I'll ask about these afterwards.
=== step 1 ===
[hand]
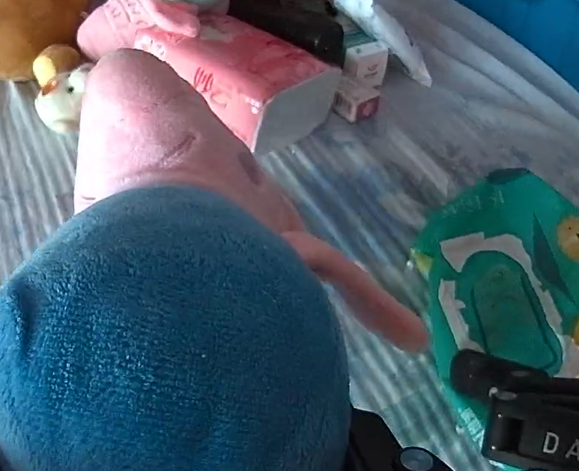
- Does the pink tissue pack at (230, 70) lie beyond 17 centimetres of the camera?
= Yes.
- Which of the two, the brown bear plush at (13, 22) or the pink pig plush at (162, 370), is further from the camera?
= brown bear plush
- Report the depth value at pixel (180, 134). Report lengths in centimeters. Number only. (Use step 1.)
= 13.5
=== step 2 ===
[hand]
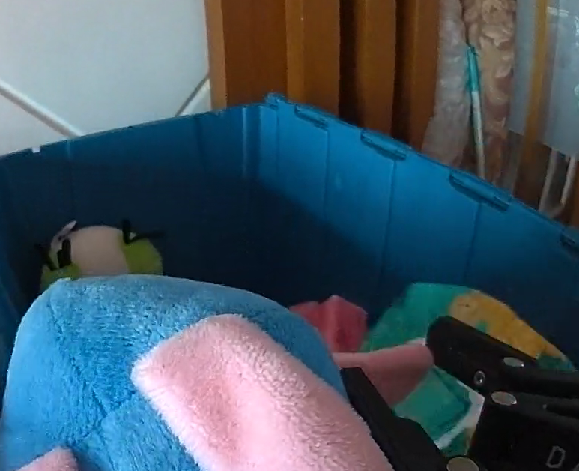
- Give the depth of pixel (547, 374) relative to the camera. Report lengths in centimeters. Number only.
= 11.9
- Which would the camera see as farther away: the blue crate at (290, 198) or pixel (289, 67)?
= pixel (289, 67)
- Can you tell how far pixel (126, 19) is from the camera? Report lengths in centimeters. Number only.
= 65.7
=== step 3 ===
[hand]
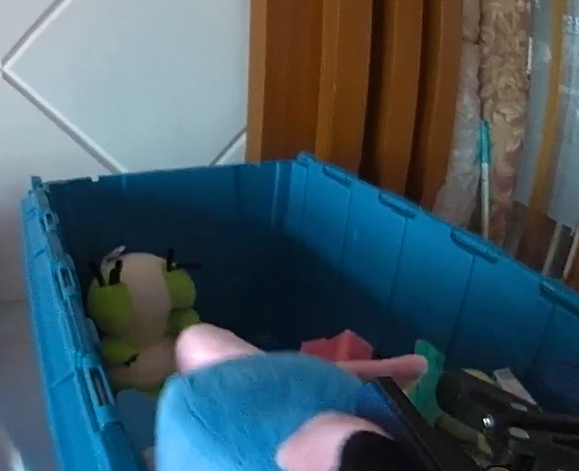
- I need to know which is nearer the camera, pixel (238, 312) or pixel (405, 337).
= pixel (405, 337)
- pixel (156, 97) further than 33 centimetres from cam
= Yes.
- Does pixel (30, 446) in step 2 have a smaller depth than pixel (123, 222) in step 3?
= Yes.
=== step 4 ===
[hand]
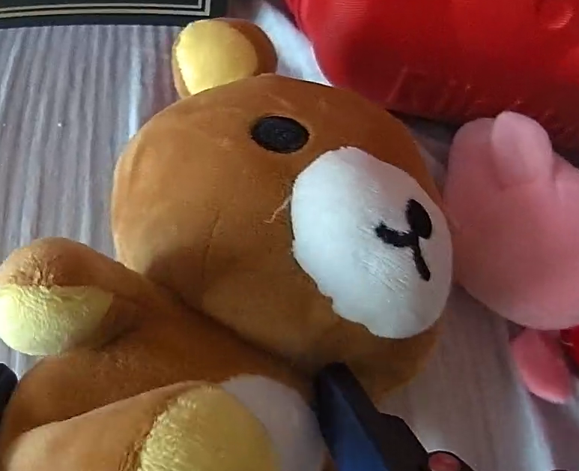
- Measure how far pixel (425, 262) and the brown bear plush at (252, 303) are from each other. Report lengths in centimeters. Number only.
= 4.2
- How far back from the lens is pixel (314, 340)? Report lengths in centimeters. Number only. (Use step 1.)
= 8.5
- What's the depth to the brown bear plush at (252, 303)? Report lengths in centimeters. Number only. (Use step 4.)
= 10.7
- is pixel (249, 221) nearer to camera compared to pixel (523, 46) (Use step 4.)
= Yes.
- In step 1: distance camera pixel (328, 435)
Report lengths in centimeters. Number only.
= 8.0
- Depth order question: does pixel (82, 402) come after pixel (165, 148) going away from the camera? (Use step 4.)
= No.
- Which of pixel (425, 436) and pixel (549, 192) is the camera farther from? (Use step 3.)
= pixel (549, 192)
